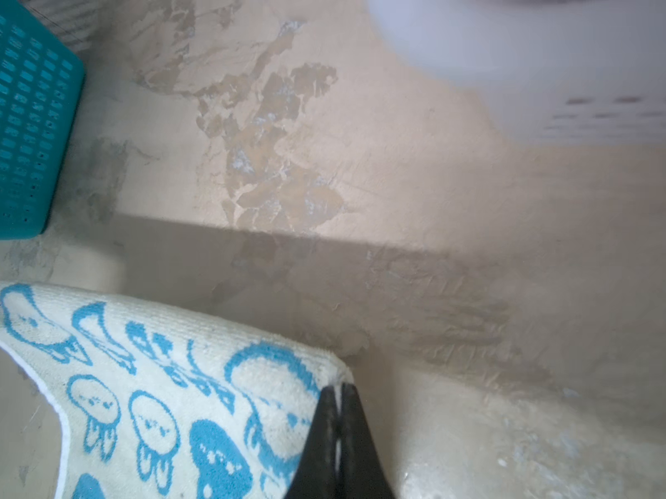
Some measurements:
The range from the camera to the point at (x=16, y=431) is 11.2 in.
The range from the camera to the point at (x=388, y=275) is 6.2 in.
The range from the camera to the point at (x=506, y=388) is 5.0 in.
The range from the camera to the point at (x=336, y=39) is 7.6 in.
